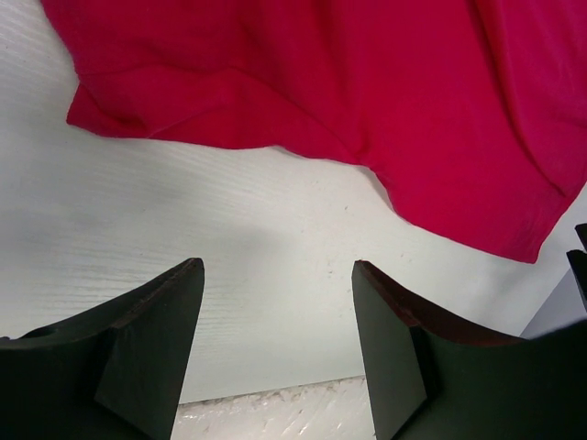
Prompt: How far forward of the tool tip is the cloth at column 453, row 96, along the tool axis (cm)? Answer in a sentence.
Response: For the fingertips to be even with the cloth at column 453, row 96, the arm must advance 13.6 centimeters.

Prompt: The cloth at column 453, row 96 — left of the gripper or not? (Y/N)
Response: N

